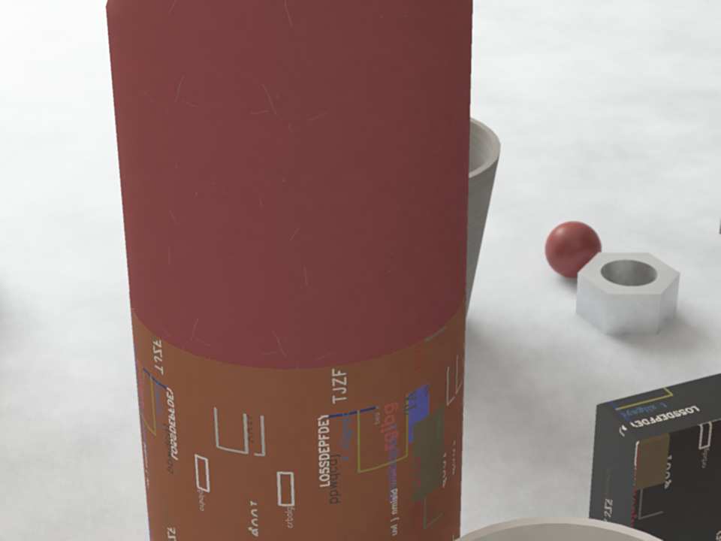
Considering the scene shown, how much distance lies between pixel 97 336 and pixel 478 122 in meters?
0.189

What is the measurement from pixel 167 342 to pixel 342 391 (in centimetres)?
4.5

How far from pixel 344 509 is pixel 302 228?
0.080 meters

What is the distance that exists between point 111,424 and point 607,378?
8.00 inches

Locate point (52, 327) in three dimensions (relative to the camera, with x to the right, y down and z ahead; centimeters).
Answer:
(-13.5, 2.5, 72.4)

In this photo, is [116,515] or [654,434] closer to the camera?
[654,434]

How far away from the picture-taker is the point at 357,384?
1.313ft

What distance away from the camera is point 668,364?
693mm

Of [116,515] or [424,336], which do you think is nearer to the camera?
[424,336]

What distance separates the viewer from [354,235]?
0.381 m

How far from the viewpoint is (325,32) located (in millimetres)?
360

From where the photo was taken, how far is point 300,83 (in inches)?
14.21

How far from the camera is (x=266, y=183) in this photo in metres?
0.372

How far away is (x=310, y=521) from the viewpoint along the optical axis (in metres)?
0.416

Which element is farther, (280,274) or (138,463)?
(138,463)

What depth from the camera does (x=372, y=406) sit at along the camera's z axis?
0.405 m

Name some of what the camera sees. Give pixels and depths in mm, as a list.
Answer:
- nut [627, 293]: 705 mm

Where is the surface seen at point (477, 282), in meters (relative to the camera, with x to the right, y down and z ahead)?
(0.054, 0.005, 0.758)
